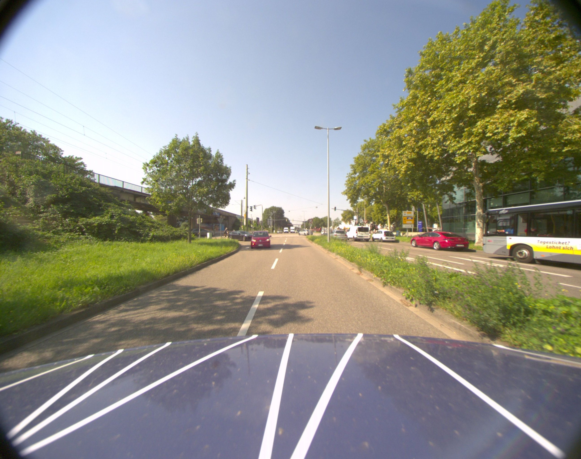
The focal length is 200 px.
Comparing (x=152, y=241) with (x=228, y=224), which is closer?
(x=152, y=241)

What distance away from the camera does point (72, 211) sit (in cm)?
1253

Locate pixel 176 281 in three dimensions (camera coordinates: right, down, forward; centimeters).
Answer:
(-375, 161, 662)

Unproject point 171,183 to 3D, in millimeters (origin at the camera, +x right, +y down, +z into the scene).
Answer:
(-8389, -3374, 14293)

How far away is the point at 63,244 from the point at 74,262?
3.85 metres

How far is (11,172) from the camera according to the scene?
40.1ft

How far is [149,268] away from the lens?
6.67m

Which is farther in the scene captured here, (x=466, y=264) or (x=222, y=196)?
(x=222, y=196)

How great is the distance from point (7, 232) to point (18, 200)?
6.90 metres

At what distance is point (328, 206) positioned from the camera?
17.5 meters

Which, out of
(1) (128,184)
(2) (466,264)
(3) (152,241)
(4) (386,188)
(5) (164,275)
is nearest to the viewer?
(5) (164,275)

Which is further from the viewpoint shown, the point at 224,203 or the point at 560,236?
the point at 224,203

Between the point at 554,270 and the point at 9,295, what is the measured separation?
57.3ft

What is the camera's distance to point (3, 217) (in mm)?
7820

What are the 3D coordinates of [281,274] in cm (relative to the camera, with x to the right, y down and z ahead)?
(-36, 158, 758)

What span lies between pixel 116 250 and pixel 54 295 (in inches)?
286

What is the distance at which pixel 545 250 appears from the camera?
8544mm

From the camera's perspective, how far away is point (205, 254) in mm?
10180

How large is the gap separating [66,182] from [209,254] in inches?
421

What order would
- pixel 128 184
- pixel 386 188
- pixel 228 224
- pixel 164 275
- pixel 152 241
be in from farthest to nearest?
pixel 228 224, pixel 386 188, pixel 128 184, pixel 152 241, pixel 164 275

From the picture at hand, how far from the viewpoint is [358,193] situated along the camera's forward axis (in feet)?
107

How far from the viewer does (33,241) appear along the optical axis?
28.5 feet

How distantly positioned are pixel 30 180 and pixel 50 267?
9.81m
